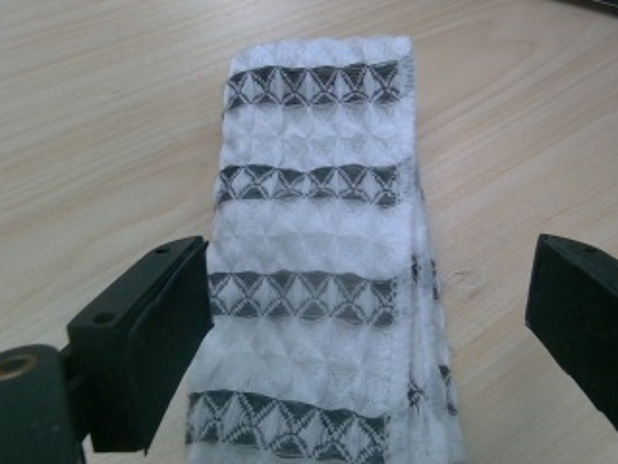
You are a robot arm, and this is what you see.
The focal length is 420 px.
What distance separates the spot at [236, 277] from the camera? Give it in m. Roughly is fine. Leave out the unit. 0.13
Tell which is farther away: the spot at [613, 287] or the spot at [95, 167]. spot at [95, 167]
The spot at [564, 188] to the spot at [95, 167], how far? Give it in m. Roughly is fine. Leave out the unit. 0.19
Quick check: how far is the spot at [140, 435] from the spot at [236, 277]? Give it in m. Roughly is fine. Leave out the unit. 0.07
